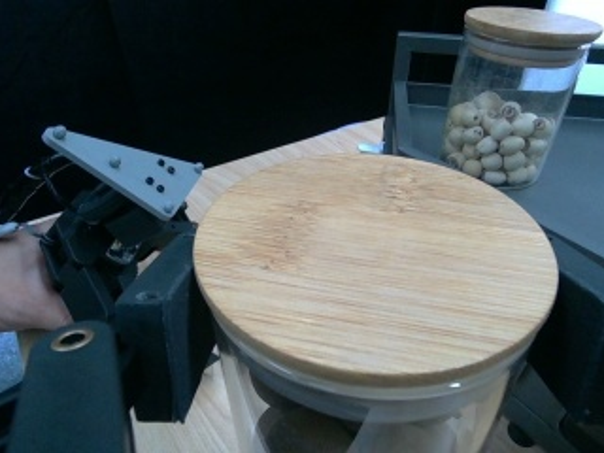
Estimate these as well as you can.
Are the camera and the seed jar located at (504, 104) separated by more than 10 cm?
=> Yes.
What's the spatial distance between the seed jar located at (504, 104) and the point at (553, 172)?
=> 6.0 cm.
Guess how far the point at (78, 31) is from the lens.
=> 88.2 cm.
Depth-wise, which is further back, the point at (553, 172) or the point at (421, 182)?
=> The point at (553, 172).
